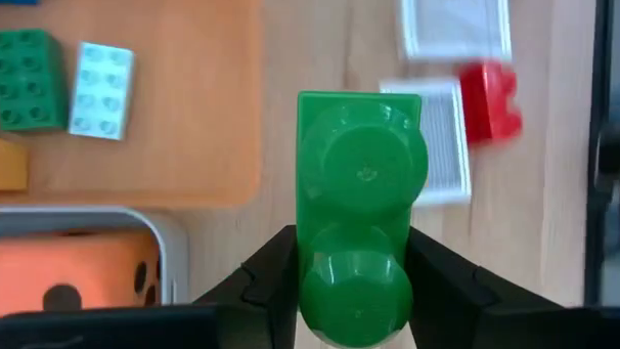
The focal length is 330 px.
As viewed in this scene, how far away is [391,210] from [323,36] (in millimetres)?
223

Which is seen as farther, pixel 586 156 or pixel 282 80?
pixel 586 156

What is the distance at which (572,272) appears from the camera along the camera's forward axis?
0.279 metres

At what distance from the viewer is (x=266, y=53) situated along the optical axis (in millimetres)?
255

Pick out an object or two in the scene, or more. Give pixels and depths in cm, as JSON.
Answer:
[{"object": "orange die", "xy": [75, 272], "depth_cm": 15.2}, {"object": "glossy green brick", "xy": [359, 212], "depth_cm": 7.2}]

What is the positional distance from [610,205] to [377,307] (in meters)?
0.320

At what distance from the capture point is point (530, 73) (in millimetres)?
284

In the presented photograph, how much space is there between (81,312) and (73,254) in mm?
147

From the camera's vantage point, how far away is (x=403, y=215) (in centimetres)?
7.7

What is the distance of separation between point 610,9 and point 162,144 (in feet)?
1.340

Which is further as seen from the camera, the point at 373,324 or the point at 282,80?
the point at 282,80

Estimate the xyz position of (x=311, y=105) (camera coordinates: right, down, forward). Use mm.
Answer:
(0, -17, 82)

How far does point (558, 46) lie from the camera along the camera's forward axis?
289 millimetres

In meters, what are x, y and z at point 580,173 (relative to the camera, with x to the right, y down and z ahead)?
(0.240, -0.001, 0.286)

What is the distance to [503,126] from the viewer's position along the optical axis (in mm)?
244

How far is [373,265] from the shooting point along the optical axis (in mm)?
72

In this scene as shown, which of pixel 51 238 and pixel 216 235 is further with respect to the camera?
pixel 216 235

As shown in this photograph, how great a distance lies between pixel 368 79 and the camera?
26.5 centimetres
